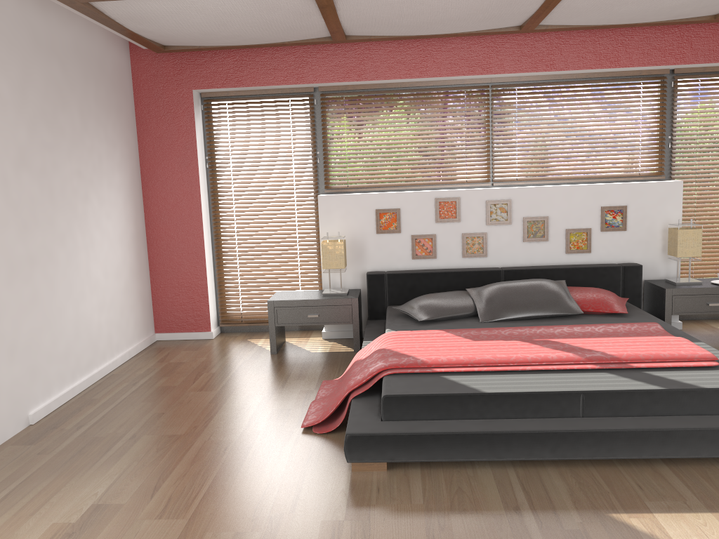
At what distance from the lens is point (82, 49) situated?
14.2 feet

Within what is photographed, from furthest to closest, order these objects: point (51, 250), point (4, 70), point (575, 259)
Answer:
1. point (575, 259)
2. point (51, 250)
3. point (4, 70)

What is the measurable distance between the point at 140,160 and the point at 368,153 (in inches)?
75.7

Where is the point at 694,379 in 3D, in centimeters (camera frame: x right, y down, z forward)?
(159, 52, 295)

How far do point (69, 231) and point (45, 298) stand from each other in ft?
1.71

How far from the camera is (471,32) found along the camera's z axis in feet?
15.2

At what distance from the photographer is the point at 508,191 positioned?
16.4 ft

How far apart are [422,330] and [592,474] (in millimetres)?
1615

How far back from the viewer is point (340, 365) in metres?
4.47

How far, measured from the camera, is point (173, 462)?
300 cm

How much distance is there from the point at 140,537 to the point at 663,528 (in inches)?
76.8

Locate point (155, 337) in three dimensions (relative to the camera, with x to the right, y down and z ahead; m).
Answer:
(-1.77, 0.59, 5.39)

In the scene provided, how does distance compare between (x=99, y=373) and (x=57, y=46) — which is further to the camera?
(x=99, y=373)

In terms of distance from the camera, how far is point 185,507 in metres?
2.58

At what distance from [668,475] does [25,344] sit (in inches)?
133

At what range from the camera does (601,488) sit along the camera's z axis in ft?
8.50

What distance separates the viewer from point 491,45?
4936mm

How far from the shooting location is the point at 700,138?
511 cm

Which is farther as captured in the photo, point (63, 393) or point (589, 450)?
point (63, 393)

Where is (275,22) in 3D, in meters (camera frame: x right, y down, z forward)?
(-0.54, -1.59, 4.01)

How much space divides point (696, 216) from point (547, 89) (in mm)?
1671

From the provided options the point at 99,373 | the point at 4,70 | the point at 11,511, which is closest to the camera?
the point at 11,511
